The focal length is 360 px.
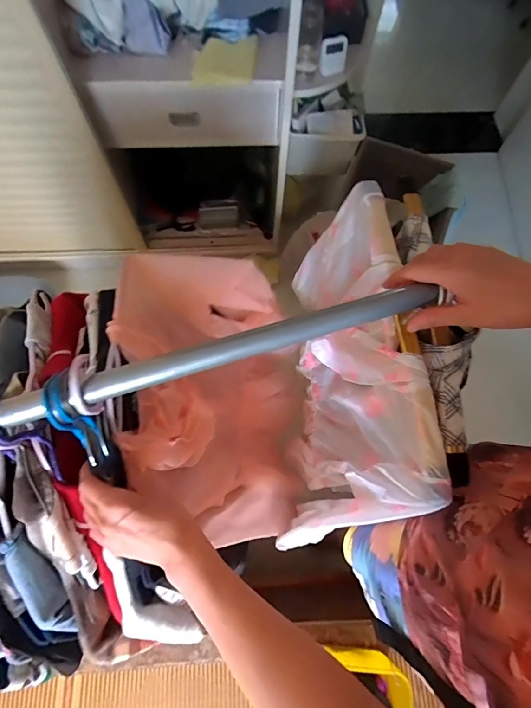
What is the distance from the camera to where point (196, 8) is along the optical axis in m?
0.810

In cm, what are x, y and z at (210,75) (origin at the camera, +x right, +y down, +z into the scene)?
(-12.6, -63.9, 82.4)

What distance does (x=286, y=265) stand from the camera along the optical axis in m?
1.253

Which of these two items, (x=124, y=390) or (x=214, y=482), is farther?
(x=214, y=482)

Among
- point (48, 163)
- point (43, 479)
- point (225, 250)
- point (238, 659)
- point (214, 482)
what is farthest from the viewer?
point (225, 250)

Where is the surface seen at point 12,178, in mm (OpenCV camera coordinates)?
(-701, -486, 993)

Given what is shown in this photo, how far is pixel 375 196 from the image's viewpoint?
446 millimetres

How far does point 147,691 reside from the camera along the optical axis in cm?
63.7

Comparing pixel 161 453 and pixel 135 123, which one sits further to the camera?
pixel 135 123

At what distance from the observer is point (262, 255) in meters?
1.437

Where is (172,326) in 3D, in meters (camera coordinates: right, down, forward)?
(-0.144, -0.043, 0.555)

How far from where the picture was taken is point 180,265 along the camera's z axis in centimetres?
54.4

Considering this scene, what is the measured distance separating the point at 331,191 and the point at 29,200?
982 millimetres

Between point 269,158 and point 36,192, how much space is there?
0.770 metres

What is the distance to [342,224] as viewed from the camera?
0.545m

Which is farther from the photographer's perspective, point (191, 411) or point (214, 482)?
point (214, 482)

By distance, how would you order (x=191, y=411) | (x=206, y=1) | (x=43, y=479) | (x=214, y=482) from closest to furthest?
(x=43, y=479) → (x=191, y=411) → (x=214, y=482) → (x=206, y=1)

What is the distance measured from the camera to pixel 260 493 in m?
0.729

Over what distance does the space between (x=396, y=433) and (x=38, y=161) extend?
1086 mm

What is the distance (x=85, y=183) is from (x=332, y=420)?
951 mm

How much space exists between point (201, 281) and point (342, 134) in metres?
0.830

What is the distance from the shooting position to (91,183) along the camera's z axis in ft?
3.362

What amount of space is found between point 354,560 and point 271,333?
463 millimetres
